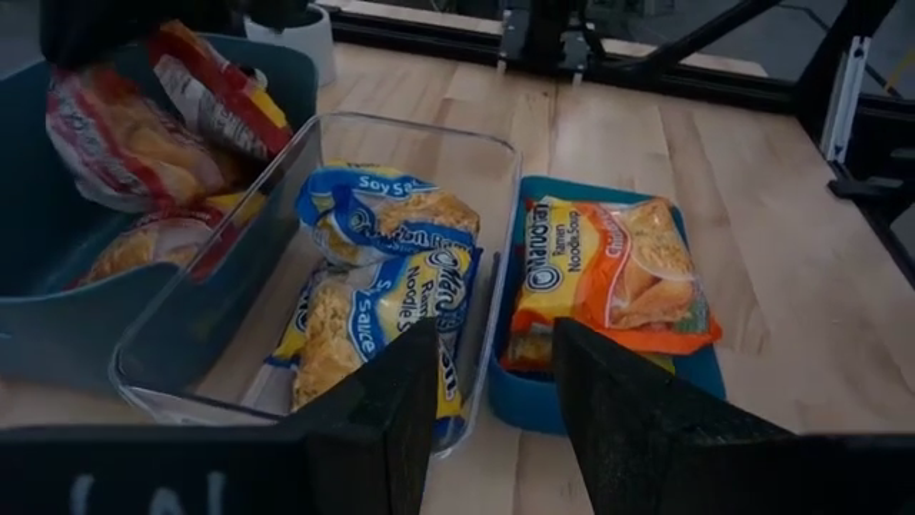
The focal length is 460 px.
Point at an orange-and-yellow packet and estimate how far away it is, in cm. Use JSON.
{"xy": [608, 263], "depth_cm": 29.0}
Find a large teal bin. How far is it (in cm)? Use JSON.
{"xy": [62, 326], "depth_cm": 20.8}
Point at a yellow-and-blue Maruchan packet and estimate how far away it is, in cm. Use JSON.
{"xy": [369, 301], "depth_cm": 24.3}
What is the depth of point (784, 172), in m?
0.544
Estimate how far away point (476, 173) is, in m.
0.484
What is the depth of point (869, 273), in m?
0.428
